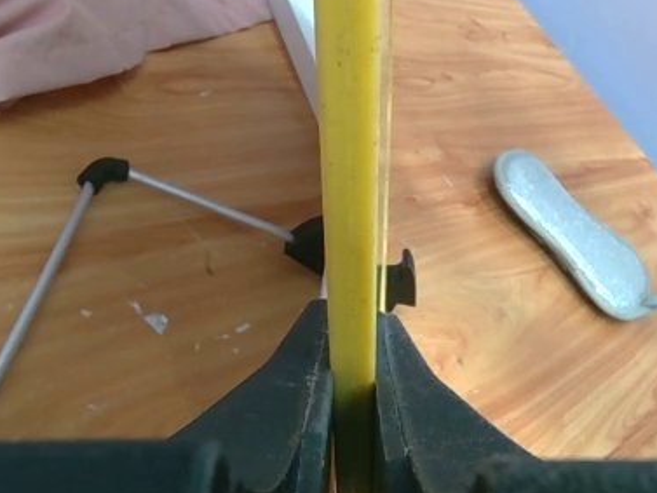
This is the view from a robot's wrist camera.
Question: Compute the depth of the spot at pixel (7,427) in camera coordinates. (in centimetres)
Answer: 25.9cm

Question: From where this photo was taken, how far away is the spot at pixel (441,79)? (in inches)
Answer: 23.9in

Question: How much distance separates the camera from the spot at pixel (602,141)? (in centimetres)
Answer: 72.2cm

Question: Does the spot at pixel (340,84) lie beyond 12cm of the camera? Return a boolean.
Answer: false

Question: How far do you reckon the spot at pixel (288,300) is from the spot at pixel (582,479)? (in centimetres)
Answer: 33.5cm

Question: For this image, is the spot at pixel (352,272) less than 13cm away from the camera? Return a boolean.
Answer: true

